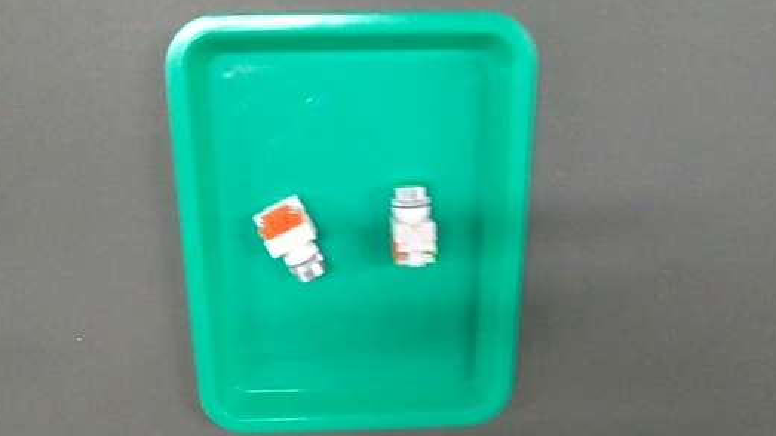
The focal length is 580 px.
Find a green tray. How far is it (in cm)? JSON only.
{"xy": [331, 109], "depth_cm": 44.2}
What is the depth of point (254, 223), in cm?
46.6
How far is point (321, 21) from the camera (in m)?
0.406
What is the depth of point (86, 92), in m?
0.432
